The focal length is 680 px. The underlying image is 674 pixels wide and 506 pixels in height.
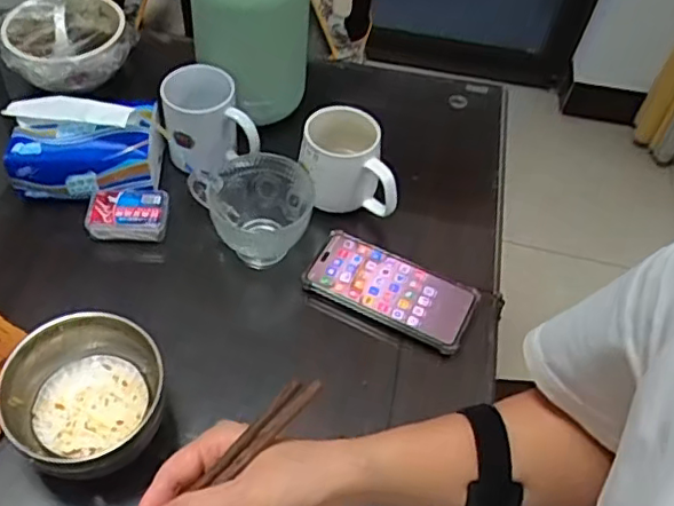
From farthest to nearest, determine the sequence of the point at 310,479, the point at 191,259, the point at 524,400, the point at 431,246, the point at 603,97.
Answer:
the point at 603,97 → the point at 431,246 → the point at 191,259 → the point at 524,400 → the point at 310,479

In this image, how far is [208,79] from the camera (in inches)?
30.55

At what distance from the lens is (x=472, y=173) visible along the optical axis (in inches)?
46.03

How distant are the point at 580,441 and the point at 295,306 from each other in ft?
1.125

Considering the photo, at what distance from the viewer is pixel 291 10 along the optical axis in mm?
777

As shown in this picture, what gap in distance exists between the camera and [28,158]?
0.705 m

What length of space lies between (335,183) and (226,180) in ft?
0.396

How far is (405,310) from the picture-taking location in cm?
68.1

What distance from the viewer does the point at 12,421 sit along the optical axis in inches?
20.42

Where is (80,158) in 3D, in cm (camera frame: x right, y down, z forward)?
(-28.0, -10.3, 71.4)

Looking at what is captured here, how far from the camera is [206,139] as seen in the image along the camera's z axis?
76.1cm

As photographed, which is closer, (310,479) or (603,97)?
(310,479)

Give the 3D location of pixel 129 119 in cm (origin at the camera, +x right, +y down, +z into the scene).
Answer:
(-22.7, -14.7, 72.0)

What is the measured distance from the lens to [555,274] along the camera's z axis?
1.880 metres

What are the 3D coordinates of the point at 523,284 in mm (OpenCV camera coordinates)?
(494, 83, 1868)

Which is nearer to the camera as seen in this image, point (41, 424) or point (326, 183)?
point (41, 424)

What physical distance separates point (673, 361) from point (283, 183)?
1.623 ft

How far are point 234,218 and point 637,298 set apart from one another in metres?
0.474

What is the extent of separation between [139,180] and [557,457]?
1.660 ft

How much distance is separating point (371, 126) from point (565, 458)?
43.0 centimetres

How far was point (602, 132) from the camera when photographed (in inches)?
82.52

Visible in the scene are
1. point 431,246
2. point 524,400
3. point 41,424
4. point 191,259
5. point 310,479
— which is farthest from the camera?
point 431,246

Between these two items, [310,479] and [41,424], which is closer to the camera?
[310,479]
